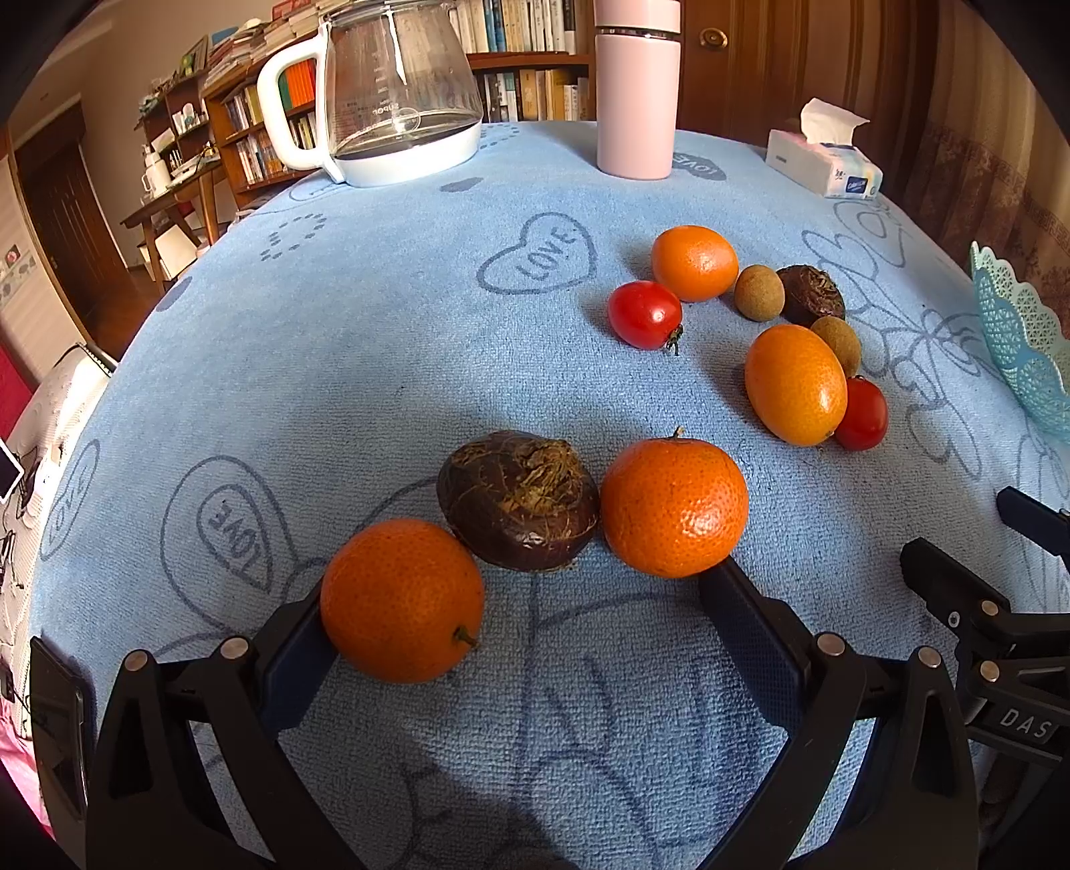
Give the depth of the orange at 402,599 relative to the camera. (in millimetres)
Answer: 78 mm
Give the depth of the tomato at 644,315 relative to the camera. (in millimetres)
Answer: 143 mm
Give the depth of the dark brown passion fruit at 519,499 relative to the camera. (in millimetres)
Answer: 91 mm
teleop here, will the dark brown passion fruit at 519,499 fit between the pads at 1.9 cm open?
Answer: no
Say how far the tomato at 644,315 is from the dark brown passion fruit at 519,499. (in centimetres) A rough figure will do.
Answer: 9 cm
